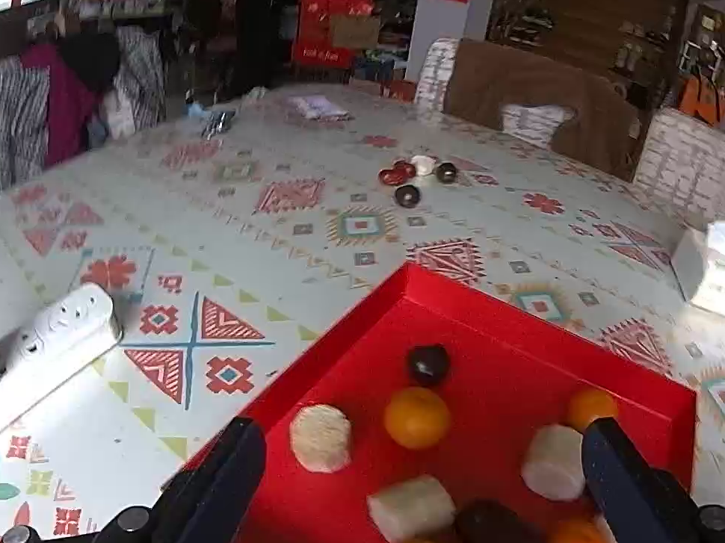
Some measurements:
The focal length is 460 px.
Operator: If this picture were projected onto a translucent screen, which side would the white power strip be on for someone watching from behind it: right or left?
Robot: right
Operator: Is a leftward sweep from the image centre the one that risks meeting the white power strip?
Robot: yes
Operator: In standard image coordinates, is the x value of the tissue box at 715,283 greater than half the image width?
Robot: yes
